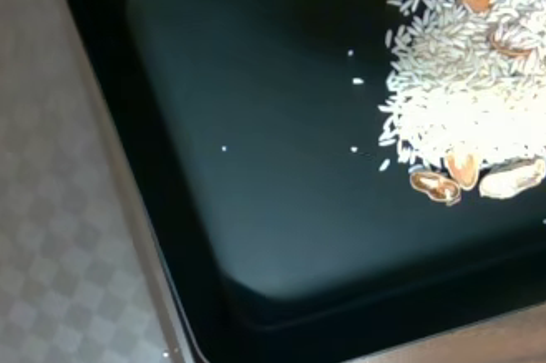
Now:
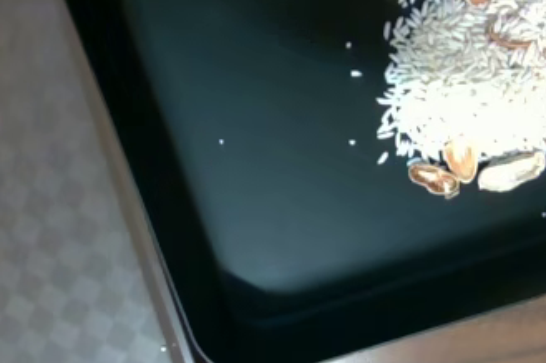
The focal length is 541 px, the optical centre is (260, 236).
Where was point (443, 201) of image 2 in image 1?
[445, 208]
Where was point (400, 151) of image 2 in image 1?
[402, 158]
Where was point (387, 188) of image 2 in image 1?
[389, 195]
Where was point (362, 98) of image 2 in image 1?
[364, 106]
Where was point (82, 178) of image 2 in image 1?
[85, 184]
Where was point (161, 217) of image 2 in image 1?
[164, 224]
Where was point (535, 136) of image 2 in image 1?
[536, 144]
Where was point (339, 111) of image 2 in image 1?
[341, 119]
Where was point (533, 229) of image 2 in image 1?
[535, 235]
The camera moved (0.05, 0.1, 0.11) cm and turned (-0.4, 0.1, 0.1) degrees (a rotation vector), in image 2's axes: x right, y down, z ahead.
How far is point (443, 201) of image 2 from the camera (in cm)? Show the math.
Match in image 1: (445, 208)
Lens distortion: small
Corrected for the turn = (445, 208) rotated by (0.4, -0.1, -0.1) degrees = (444, 204)
Parallax in y = 204 - 201 = 3 px, too small to triangulate
Depth: about 23.0 cm
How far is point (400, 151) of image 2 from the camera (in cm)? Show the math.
Match in image 1: (402, 158)
Lens distortion: small
Corrected for the turn = (402, 158) rotated by (0.4, -0.1, -0.1) degrees = (401, 154)
Parallax in y = 154 - 151 = 3 px, too small to triangulate
Depth: about 22.8 cm
